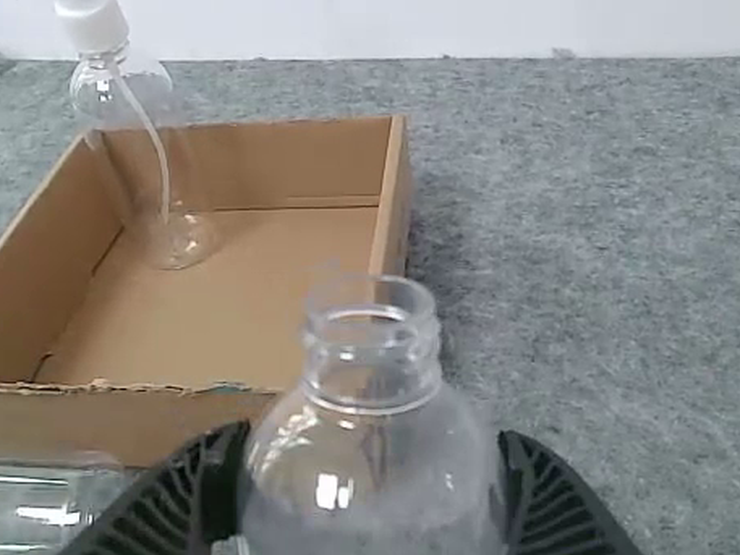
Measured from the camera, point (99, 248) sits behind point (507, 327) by 5.8 cm.
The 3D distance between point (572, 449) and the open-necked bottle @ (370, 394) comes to 15.7 cm.
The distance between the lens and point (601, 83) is 41.2 cm.
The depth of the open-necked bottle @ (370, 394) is 11.1 cm.
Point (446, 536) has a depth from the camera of 10.9 cm.
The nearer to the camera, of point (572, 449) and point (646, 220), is point (572, 449).
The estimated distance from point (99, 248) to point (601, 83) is 28.1 cm.
